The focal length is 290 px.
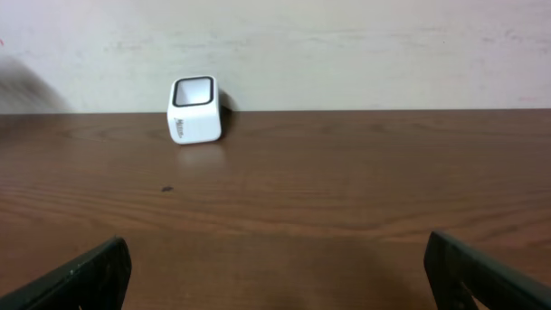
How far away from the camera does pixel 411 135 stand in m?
0.497

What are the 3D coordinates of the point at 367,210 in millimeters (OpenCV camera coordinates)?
(109, 65, 348)

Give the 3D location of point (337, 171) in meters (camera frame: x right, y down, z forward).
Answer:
(0.087, 0.023, 0.420)

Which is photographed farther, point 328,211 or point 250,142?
point 250,142

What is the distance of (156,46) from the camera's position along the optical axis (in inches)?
22.82

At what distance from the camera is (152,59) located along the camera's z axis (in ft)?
1.949

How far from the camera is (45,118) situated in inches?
26.34

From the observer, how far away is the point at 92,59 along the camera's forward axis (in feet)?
2.007

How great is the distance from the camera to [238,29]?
544 mm

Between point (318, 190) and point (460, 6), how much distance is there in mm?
393

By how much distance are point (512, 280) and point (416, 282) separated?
232mm

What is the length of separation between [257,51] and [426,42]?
0.998ft

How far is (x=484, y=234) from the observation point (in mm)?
306

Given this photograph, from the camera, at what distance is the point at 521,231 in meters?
0.307

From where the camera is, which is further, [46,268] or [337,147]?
[337,147]

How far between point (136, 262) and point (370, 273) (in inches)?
9.27

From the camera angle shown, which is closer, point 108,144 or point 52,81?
point 108,144

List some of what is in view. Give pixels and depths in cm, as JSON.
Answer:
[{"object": "wall", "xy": [347, 47], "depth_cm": 53.5}, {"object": "scanner", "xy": [194, 111], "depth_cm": 48.7}]
